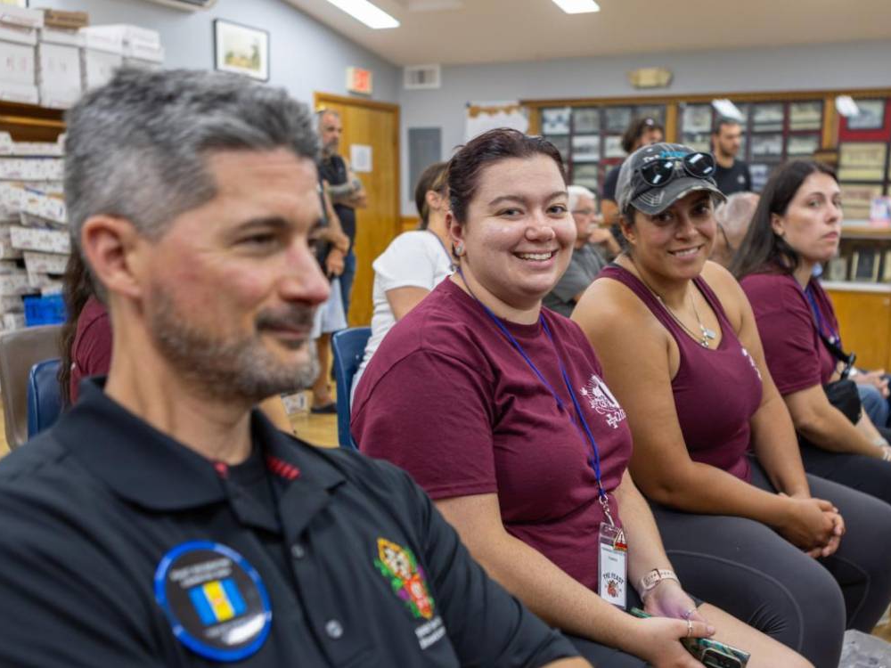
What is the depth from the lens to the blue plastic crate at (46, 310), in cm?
510.9
